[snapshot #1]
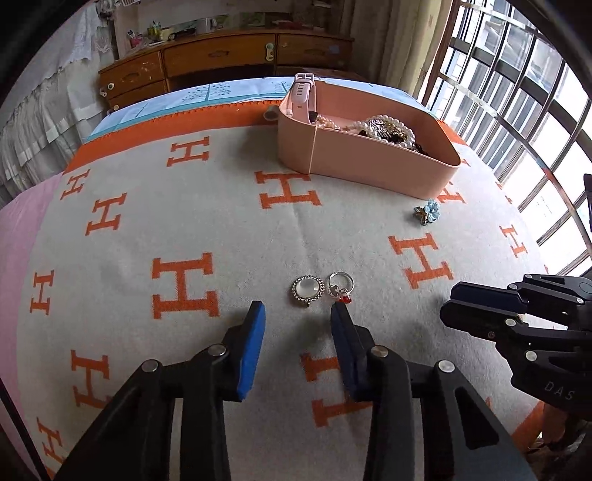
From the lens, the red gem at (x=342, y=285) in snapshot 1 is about 14.1 cm away.
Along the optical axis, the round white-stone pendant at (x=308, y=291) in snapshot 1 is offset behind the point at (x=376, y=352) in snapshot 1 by 6.1 cm.
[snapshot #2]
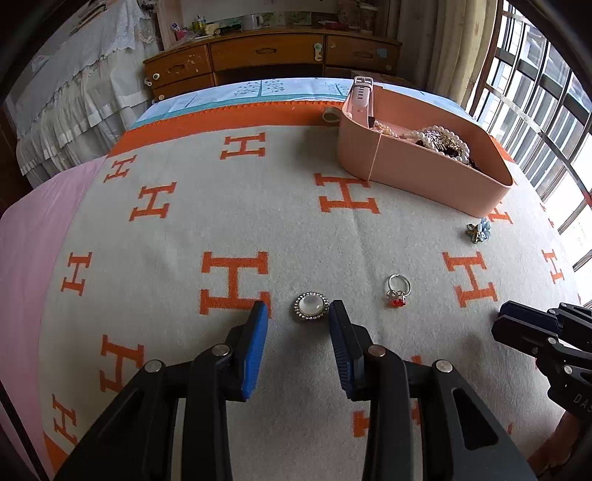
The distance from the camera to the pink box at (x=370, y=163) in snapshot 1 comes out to 17.0 cm.
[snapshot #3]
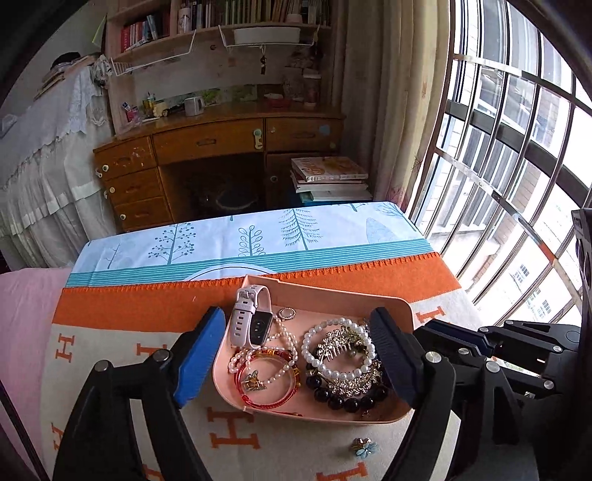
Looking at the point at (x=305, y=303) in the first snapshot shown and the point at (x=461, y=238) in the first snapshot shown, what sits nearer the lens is the point at (x=305, y=303) in the first snapshot shown.
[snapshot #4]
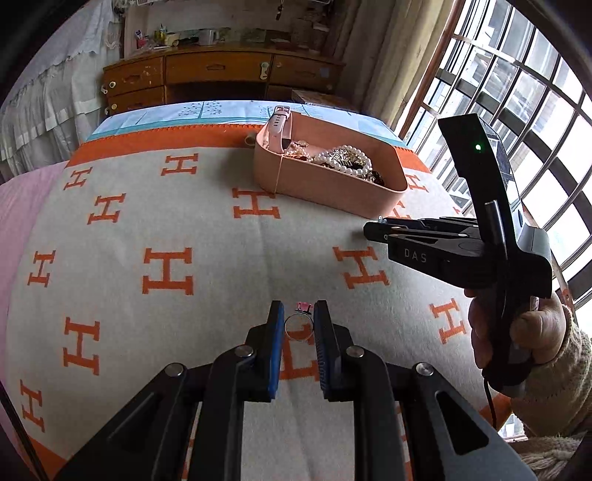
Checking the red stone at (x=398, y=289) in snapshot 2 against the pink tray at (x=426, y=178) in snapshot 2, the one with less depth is the red stone.
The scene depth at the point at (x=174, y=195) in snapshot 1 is 17.0 cm.
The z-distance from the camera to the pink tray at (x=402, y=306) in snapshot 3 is 21.6 cm.
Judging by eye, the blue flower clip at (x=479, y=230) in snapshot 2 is 14.0 cm from the camera.
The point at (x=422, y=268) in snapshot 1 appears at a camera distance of 15.2 cm.
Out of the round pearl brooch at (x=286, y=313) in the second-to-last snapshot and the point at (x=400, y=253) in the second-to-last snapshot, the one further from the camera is the point at (x=400, y=253) in the second-to-last snapshot.
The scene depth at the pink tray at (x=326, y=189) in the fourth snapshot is 22.7 cm.
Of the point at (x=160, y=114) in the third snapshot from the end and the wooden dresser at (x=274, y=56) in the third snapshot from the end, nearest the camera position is the point at (x=160, y=114) in the third snapshot from the end.
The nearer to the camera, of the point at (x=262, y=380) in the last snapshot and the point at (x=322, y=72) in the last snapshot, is the point at (x=262, y=380) in the last snapshot.
